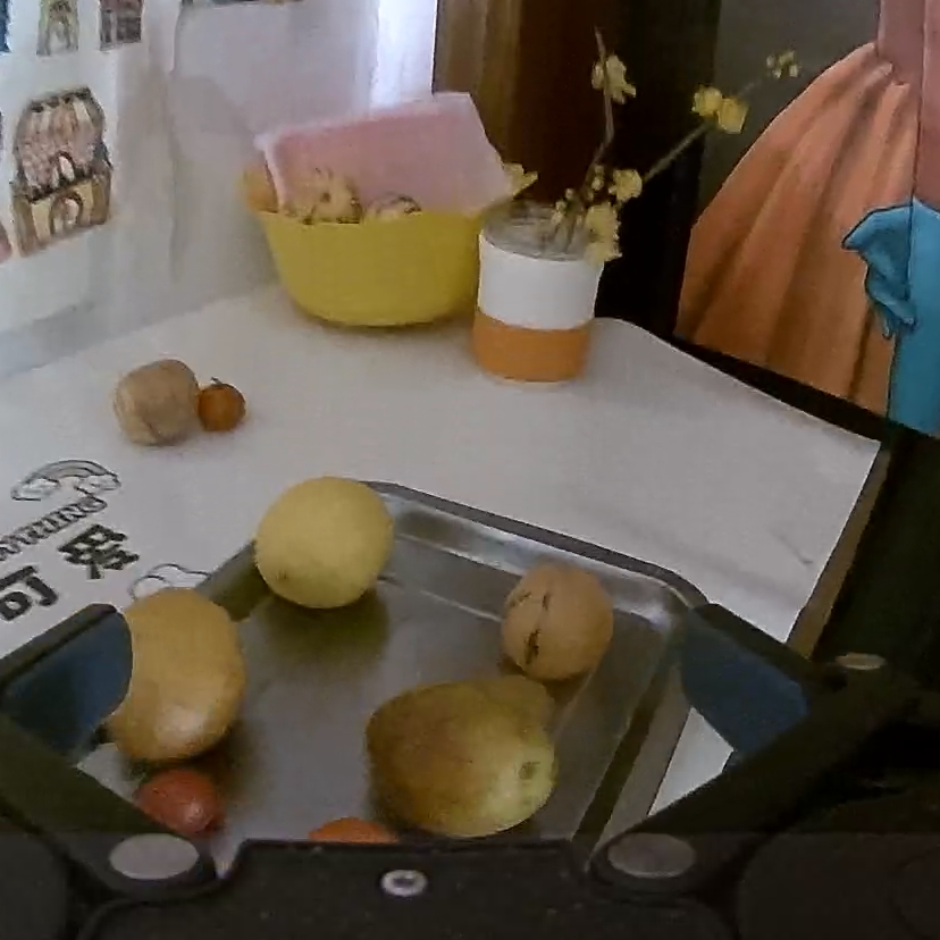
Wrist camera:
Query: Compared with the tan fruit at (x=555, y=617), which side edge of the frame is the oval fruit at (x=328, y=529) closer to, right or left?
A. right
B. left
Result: B
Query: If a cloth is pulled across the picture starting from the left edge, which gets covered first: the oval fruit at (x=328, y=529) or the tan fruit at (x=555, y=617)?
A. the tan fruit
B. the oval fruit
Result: B
